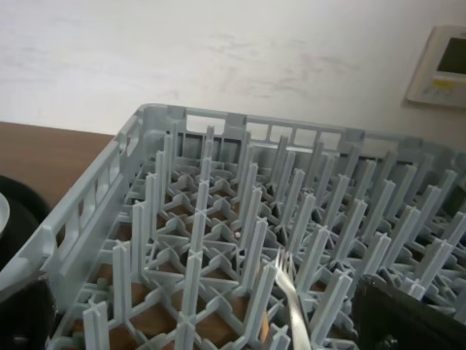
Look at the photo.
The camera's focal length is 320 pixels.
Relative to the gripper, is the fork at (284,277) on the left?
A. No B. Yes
A
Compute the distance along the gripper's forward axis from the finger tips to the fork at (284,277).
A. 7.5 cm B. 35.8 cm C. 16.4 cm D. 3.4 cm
C
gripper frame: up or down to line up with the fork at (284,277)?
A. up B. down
B
